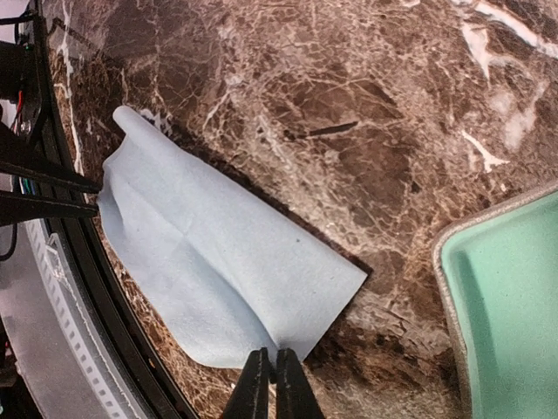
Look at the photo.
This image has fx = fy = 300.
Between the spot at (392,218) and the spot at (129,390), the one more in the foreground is the spot at (392,218).
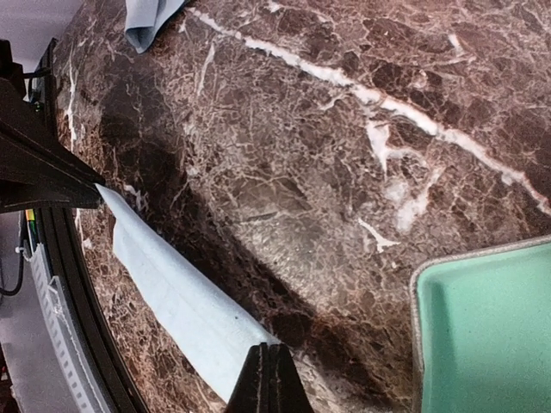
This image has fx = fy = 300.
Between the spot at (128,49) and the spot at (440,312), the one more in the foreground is the spot at (440,312).
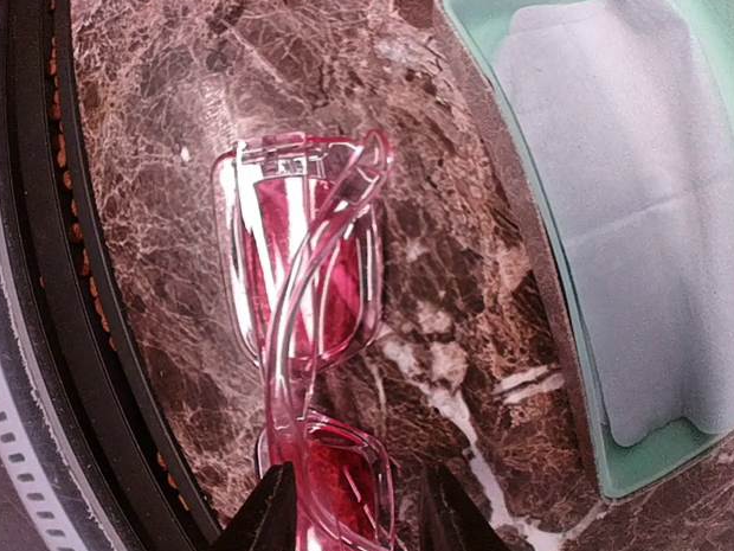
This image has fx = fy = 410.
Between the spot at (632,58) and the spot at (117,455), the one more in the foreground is the spot at (632,58).
